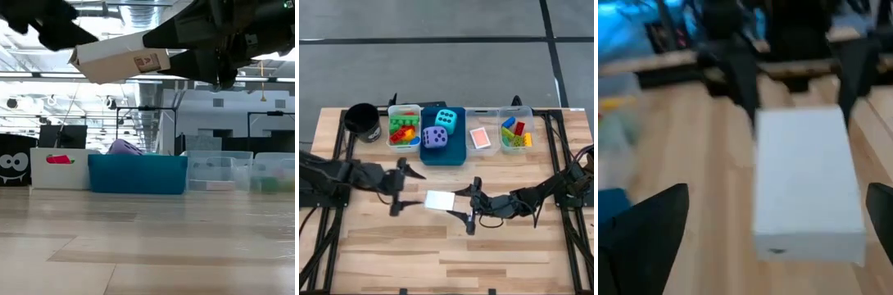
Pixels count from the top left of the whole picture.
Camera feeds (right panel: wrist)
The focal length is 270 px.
A grasp on the box @ <805, 184> requires a jaw opening of about 2.3 inches.
Relative to the camera, the box @ <805, 184> sits at a depth of 6.1 inches.
